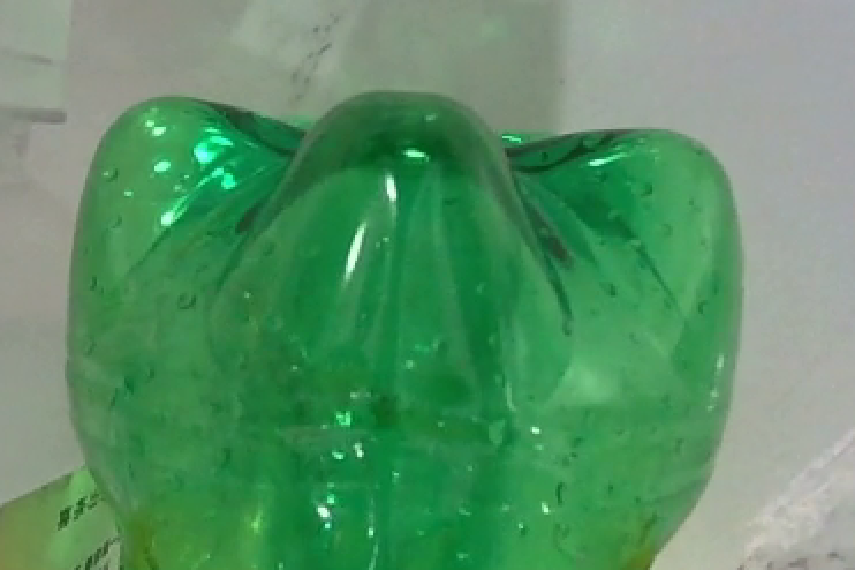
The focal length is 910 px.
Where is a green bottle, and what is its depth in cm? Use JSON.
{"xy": [404, 356], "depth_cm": 7.2}
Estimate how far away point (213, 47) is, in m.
0.117
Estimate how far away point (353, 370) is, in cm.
7.2
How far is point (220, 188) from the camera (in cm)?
7.9
